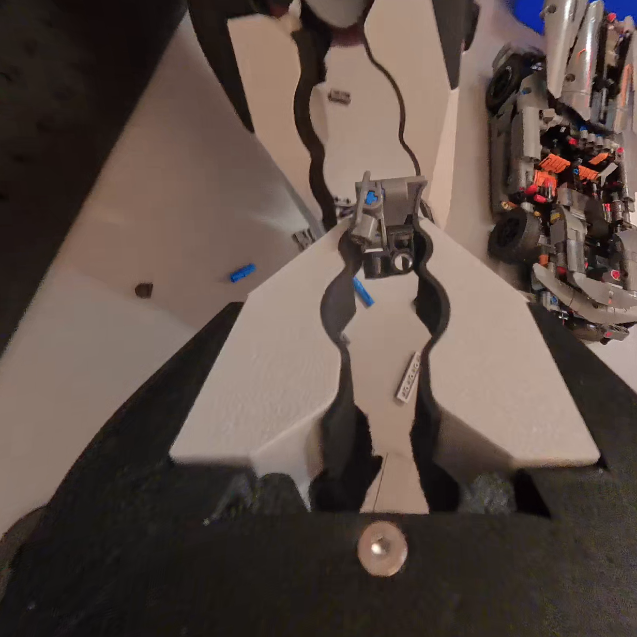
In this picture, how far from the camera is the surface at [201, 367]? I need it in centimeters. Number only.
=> 8.4
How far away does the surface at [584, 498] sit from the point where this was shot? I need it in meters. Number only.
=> 0.057
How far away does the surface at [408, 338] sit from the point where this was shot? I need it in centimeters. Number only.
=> 27.2
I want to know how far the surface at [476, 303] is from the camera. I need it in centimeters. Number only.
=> 8.9
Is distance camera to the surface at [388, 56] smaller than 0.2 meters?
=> Yes
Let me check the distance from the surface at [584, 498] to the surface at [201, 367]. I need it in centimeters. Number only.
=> 6.6
